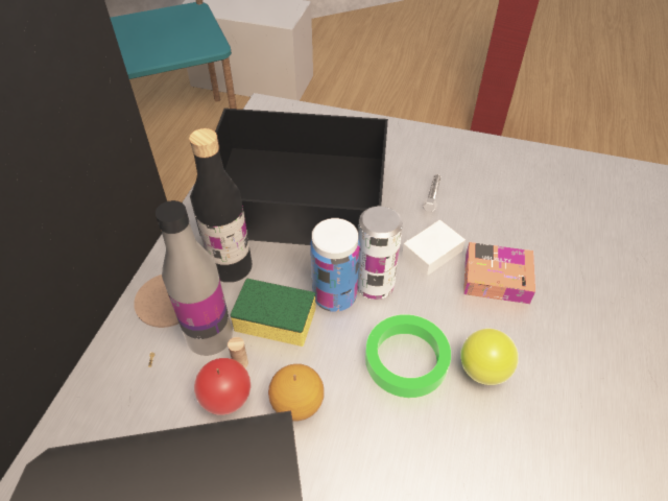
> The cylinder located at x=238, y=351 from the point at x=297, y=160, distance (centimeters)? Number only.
40
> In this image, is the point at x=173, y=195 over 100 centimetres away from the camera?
yes
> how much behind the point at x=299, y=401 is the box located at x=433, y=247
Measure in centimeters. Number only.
18
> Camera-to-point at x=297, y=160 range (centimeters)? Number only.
96
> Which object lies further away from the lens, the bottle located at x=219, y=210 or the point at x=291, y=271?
point at x=291, y=271
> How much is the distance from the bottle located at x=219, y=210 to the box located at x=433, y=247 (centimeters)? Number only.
30
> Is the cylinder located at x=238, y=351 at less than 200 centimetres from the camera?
yes
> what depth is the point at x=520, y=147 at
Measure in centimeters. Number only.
98
